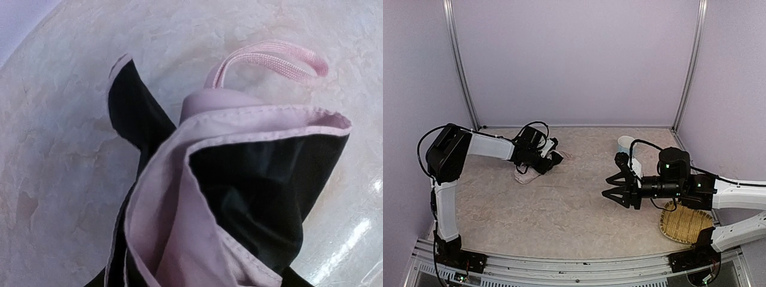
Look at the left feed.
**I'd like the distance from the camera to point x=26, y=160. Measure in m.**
about 0.145 metres

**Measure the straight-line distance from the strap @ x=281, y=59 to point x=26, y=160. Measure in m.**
about 0.216 metres

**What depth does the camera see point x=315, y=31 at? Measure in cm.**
about 12.5 centimetres

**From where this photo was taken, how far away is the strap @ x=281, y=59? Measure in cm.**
about 12.1 centimetres

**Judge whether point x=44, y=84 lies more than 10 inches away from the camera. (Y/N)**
N

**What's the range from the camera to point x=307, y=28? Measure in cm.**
about 12.7 centimetres

